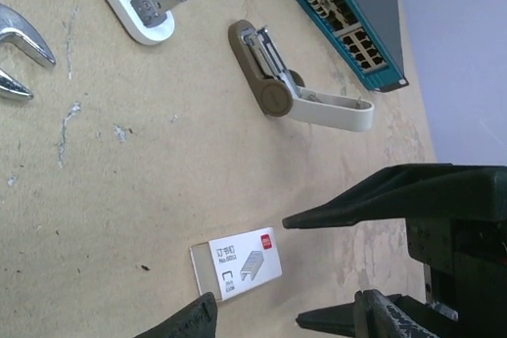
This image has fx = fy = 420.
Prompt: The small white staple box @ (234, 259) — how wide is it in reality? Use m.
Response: Around 0.030 m.

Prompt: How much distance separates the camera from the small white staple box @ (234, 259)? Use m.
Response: Around 0.222 m.

